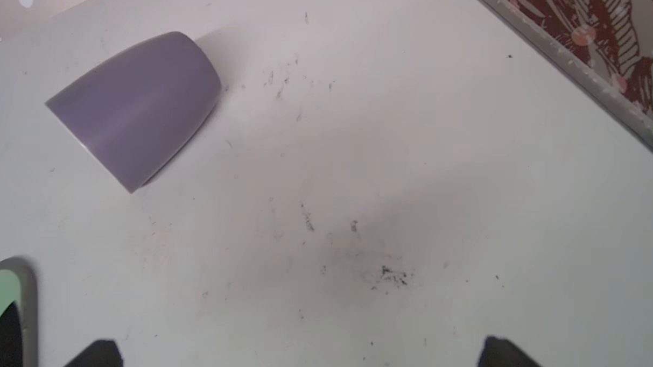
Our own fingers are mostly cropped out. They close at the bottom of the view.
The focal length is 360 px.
The along-axis distance from the fingertips to the purple cup near (138,104) works out to 17.9cm.
In its own frame, the gripper should go toward the purple cup near (138,104) by 11.3cm to the left and 0.4cm up.
